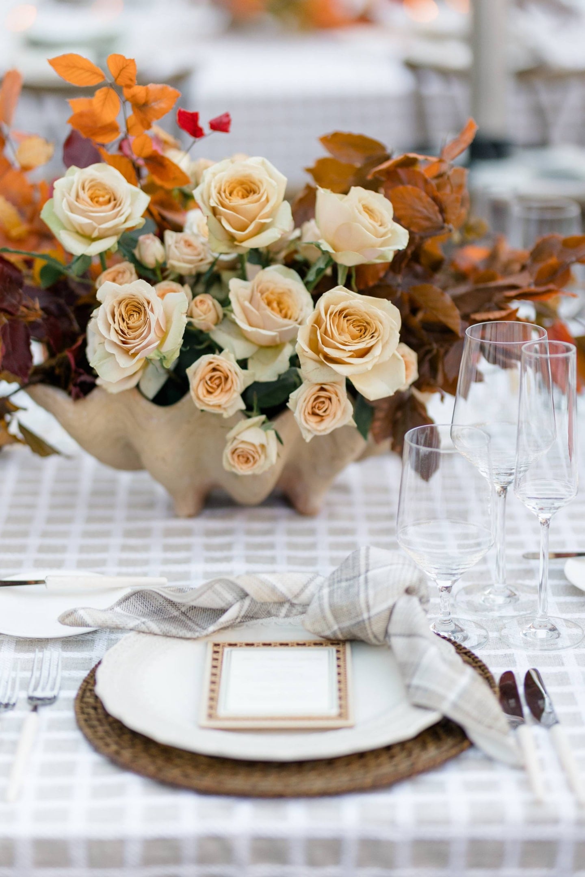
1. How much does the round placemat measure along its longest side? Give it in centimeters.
around 27.3 cm
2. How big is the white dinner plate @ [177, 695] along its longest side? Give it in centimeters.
around 26.2 cm
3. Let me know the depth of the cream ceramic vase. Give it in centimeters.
around 151.0 cm
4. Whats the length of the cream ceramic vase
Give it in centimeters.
around 35.4 cm
